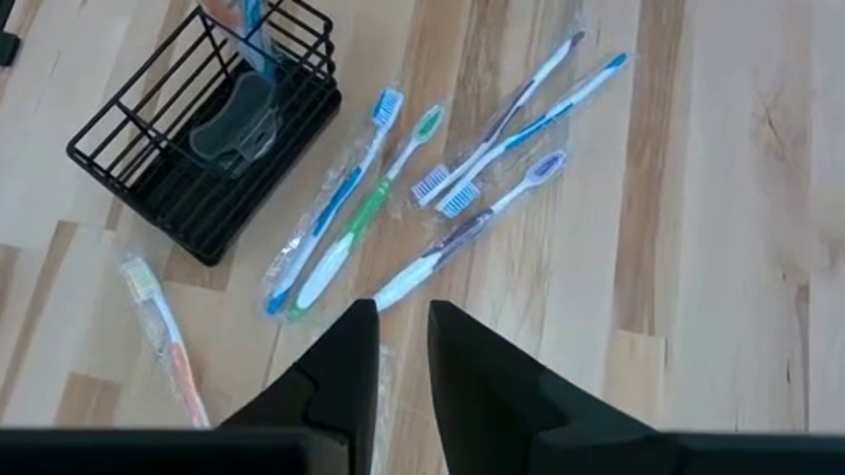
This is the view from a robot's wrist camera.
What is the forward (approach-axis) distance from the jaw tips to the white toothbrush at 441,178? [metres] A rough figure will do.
The white toothbrush at 441,178 is 0.27 meters ahead.
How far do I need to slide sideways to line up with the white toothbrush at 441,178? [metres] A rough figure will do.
0.05 meters right to line up with the white toothbrush at 441,178.
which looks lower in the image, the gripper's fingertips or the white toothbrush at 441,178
In the image, the gripper's fingertips appear lower than the white toothbrush at 441,178.
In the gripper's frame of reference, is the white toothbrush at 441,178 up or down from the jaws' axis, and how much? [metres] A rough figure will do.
For the arm to point straight at the white toothbrush at 441,178, its up/down shift in the tool frame is 0.04 meters down.
